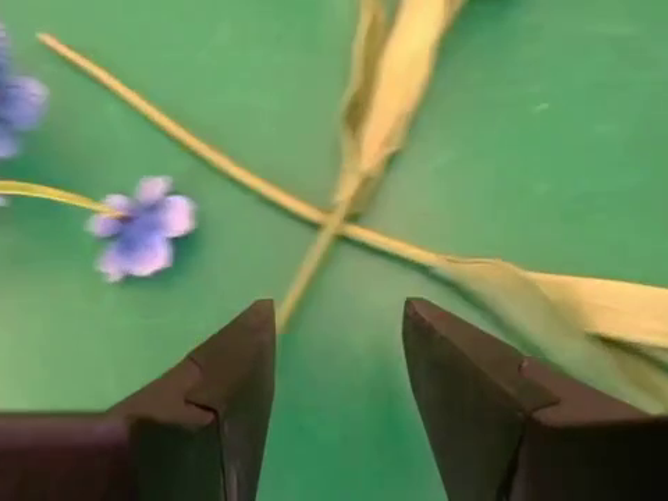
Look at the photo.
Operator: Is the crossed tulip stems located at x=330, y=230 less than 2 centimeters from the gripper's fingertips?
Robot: no
